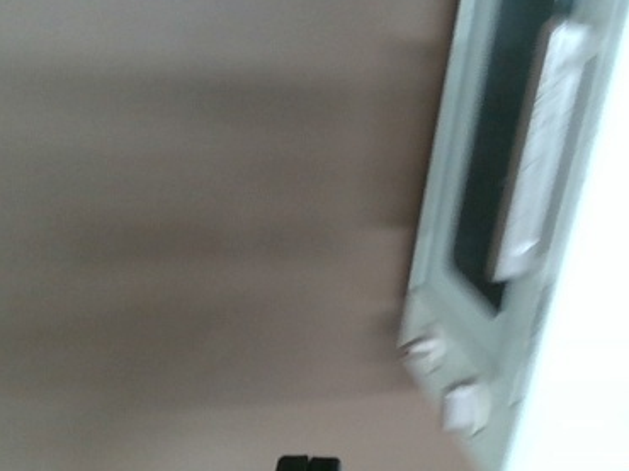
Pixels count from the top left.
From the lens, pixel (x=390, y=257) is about 55 cm away.
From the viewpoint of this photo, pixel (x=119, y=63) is 44 cm away.
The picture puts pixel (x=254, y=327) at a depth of 54 cm.
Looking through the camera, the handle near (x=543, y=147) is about 33 cm away.
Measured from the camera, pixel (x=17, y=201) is 46 cm away.
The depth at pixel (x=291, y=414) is 59 cm.
